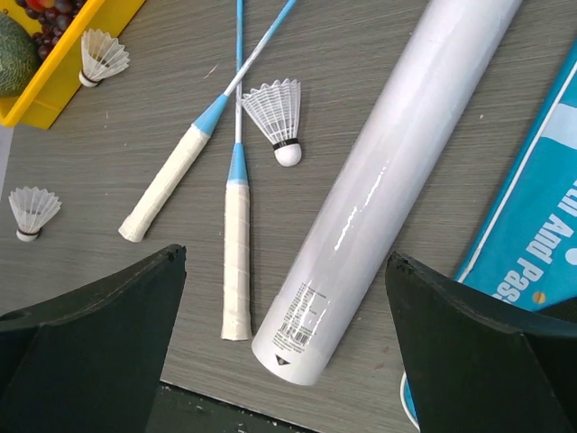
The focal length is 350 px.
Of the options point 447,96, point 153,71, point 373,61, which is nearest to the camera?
point 447,96

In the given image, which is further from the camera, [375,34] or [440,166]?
[375,34]

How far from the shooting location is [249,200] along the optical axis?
0.38 m

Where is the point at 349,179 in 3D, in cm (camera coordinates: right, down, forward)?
(4.7, -2.9, 28.1)

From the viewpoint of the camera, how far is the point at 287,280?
0.29 m

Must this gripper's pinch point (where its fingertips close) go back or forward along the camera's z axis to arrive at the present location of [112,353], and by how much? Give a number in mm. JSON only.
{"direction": "back", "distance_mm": 59}

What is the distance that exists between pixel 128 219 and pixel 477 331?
41.6 cm

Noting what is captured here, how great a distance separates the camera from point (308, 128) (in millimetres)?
365

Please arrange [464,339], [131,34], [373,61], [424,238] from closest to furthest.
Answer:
[464,339], [424,238], [373,61], [131,34]

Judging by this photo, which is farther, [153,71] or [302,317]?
[153,71]

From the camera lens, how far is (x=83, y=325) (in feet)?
0.25

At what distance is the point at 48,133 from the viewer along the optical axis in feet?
1.85

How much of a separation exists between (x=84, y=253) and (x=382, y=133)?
0.43 metres

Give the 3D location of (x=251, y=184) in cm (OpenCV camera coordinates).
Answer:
(-4.2, -3.5, 38.6)

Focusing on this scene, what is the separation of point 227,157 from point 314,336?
0.23m

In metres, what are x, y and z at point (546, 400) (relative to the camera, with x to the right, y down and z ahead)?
(0.044, 0.032, 0.060)

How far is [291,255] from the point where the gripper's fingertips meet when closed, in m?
0.21

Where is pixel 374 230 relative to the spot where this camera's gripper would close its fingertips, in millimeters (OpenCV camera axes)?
(68, -7, 124)

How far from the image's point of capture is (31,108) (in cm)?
51.6

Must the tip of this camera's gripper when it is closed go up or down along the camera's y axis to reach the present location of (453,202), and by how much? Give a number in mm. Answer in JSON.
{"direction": "up", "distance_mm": 30}

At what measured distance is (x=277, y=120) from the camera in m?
0.34

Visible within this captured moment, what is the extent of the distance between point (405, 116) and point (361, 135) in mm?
36

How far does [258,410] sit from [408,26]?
0.40 meters

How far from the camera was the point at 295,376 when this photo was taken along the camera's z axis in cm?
27.4

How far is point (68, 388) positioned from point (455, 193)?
297 millimetres

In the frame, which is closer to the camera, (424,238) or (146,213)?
(424,238)

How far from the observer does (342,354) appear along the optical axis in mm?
319
